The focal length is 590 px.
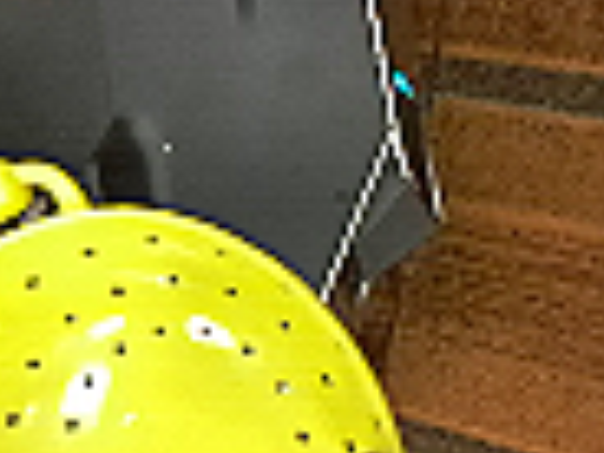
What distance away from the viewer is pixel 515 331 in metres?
0.680

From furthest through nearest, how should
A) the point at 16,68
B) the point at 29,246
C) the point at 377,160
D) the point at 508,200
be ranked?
the point at 508,200 → the point at 16,68 → the point at 377,160 → the point at 29,246

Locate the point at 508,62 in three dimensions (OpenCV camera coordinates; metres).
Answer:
(0.232, -0.185, 0.668)

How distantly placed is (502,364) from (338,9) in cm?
45.8

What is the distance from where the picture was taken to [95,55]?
1.747 ft

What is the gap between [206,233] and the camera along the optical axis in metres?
0.147

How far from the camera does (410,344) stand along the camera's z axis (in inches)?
27.99

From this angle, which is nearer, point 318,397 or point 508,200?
point 318,397

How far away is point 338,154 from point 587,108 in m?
0.379

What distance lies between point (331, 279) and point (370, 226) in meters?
0.048

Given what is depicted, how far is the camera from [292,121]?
429 mm

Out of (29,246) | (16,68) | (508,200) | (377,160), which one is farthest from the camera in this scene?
(508,200)

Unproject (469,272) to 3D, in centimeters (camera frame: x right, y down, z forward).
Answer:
(19.3, 5.3, 68.9)

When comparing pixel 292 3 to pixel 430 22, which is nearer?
pixel 292 3

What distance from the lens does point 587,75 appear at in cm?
65.0

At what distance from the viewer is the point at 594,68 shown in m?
0.648

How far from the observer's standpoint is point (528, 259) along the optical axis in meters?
0.673

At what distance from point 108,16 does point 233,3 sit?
0.116m

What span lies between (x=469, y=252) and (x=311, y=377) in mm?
565

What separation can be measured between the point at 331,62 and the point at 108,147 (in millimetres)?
194

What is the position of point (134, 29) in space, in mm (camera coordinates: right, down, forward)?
(-135, -159, 475)

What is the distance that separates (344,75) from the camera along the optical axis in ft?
1.376

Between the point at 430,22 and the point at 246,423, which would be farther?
the point at 430,22
